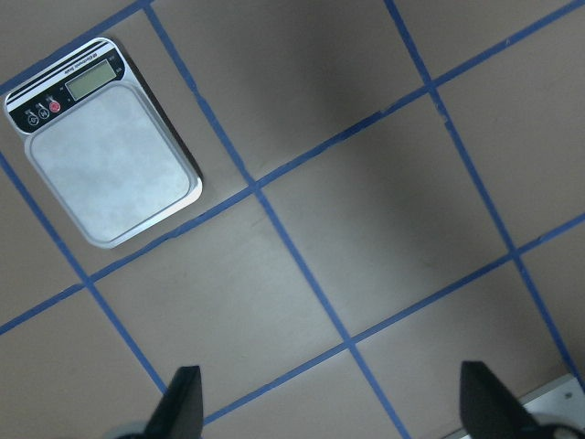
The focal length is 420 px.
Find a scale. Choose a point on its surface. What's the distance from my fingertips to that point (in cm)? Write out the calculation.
Where the fingertips would meet: at (327, 373), depth ≈ 16.0 cm
Scale: at (102, 144), depth ≈ 46.2 cm
Ahead = object depth - fingertip depth = 46.2 - 16.0 = 30.2 cm
Right of the fingertips ≈ -22.2 cm
Down from the fingertips ≈ -14.2 cm
Straight-line distance = √(ahead² + right² + down²) = √(30.2² + (-22.2)² + (-14.2)²) = 40.1 cm
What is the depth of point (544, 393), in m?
0.56
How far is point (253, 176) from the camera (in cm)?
51.0
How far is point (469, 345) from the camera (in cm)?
55.6
